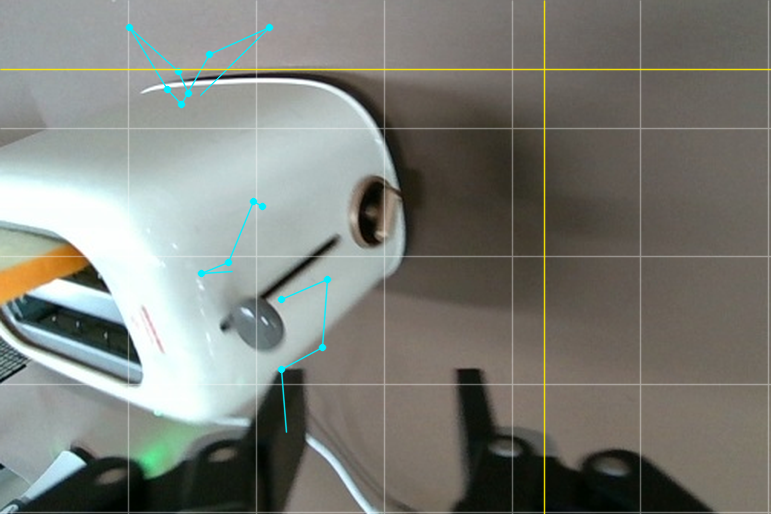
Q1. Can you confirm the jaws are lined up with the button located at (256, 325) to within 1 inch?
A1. No.

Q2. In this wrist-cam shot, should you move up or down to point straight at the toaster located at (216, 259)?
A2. up

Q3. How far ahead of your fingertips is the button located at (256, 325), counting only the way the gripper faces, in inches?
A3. 3.1

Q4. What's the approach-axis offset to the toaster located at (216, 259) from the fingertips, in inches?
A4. 3.5

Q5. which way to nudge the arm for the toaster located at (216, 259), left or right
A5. left

